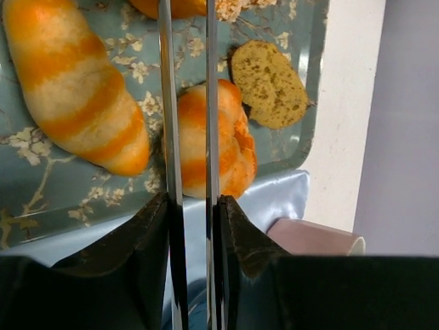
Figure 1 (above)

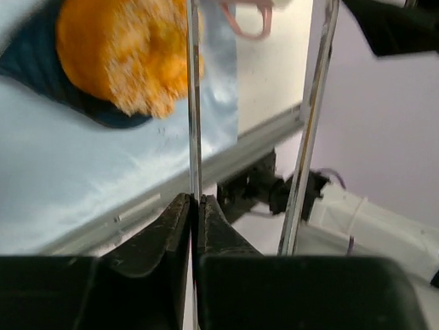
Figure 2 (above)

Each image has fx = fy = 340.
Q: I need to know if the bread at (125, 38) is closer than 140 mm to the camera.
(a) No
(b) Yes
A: a
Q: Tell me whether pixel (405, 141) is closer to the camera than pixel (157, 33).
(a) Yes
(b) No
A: b
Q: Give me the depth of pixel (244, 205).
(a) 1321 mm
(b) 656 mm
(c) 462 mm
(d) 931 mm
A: b
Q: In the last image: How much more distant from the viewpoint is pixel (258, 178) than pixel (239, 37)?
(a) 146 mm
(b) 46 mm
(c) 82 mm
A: a
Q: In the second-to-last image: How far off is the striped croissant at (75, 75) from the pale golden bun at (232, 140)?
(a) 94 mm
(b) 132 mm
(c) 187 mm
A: b
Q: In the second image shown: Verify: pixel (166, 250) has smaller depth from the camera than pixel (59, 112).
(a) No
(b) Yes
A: b
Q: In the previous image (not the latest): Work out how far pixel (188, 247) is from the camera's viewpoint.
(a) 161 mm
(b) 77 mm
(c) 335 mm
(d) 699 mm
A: c
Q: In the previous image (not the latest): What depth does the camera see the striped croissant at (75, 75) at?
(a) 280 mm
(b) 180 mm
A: b
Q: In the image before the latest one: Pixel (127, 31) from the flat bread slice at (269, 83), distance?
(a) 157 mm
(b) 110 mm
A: a
